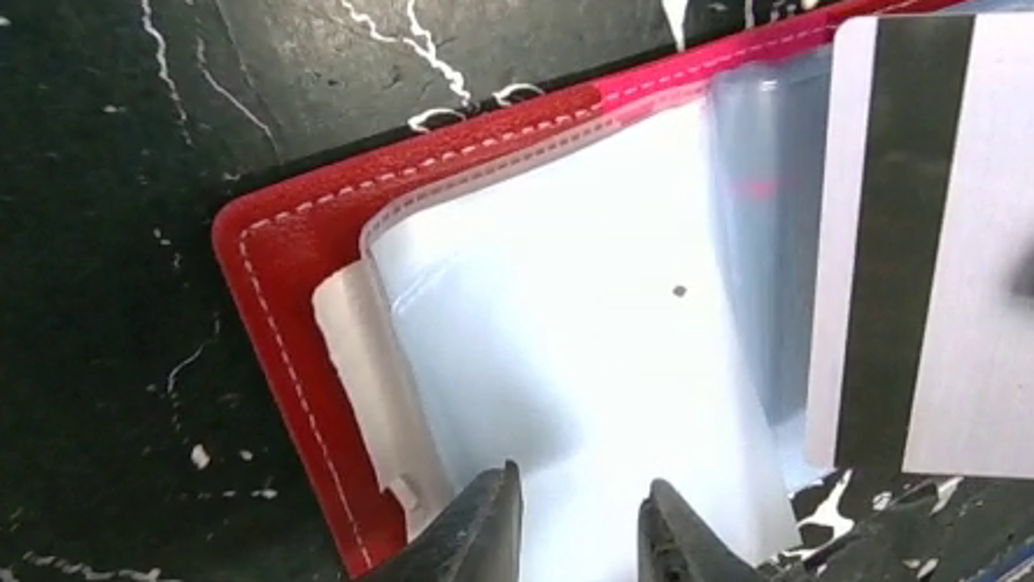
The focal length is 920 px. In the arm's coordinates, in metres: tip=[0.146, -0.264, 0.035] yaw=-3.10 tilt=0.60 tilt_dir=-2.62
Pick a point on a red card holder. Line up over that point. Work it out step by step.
Red card holder: at (285, 236)
Where the gripper would land: (547, 460)
Gap right in the image ≈ -0.034 m
Gap up in the image ≈ 0.046 m
Image right, in the arm's axes = (cos(yaw), sin(yaw)) = (cos(-3.10), sin(-3.10)) = (-0.999, -0.042)
Image up, in the arm's axes = (-sin(yaw), cos(yaw)) = (0.042, -0.999)
Move = gap right * image right + gap up * image up = -0.034 * (-0.999, -0.042) + 0.046 * (0.042, -0.999) = (0.036, -0.045) m
Target = tip + move = (0.146, -0.264) + (0.036, -0.045) = (0.182, -0.309) m
Length of the move = sqrt(0.036^2 + (-0.045)^2) = 0.058 m
Lined up to begin with (within 0.02 m)? 0.058 >= 0.02, so no
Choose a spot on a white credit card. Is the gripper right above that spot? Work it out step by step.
White credit card: at (993, 136)
Where the gripper would land: (547, 460)
Gap right in the image ≈ 0.058 m
Gap up in the image ≈ 0.055 m
Image right, in the arm's axes = (cos(yaw), sin(yaw)) = (cos(-3.10), sin(-3.10)) = (-0.999, -0.042)
Image up, in the arm's axes = (-sin(yaw), cos(yaw)) = (0.042, -0.999)
Move = gap right * image right + gap up * image up = 0.058 * (-0.999, -0.042) + 0.055 * (0.042, -0.999) = (-0.056, -0.057) m
Target = tip + move = (0.146, -0.264) + (-0.056, -0.057) = (0.090, -0.321) m
Length of the move = sqrt((-0.056)^2 + (-0.057)^2) = 0.080 m
Lined up (within 0.02 m)? 0.080 >= 0.02, so no
